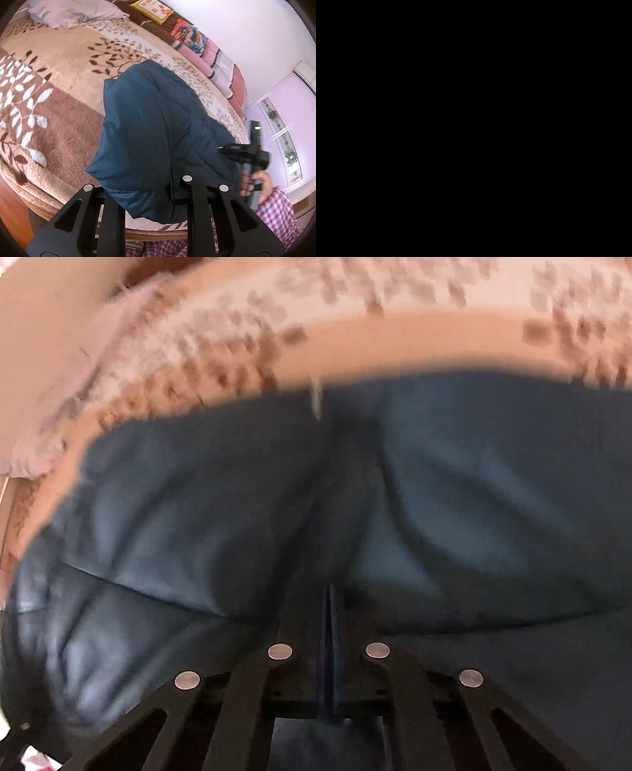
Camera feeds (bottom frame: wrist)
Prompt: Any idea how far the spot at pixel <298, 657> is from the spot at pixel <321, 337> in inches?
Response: 9.8

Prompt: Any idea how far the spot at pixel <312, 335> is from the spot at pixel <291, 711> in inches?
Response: 10.8

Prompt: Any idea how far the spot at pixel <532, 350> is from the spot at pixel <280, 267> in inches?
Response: 16.0

